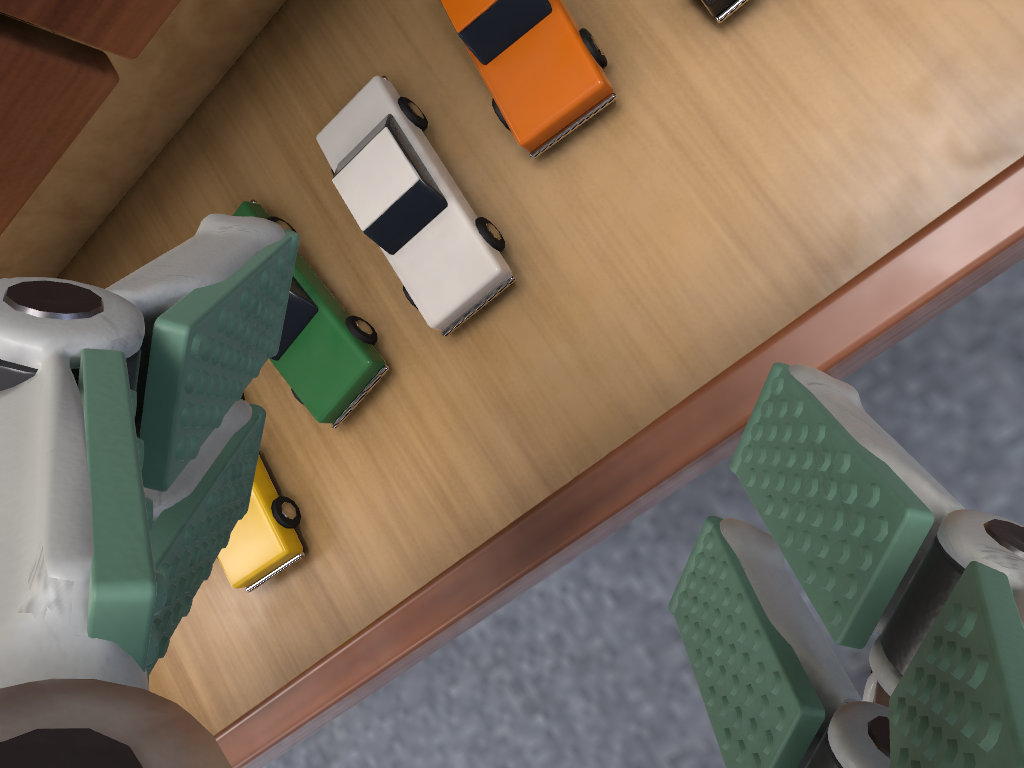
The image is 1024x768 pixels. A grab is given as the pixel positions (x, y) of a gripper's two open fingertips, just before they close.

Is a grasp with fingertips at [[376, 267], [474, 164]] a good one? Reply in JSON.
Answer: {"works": true}

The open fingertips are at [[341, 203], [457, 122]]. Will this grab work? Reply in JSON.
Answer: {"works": true}

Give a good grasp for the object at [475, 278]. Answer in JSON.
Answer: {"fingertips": [[368, 246], [472, 156]]}

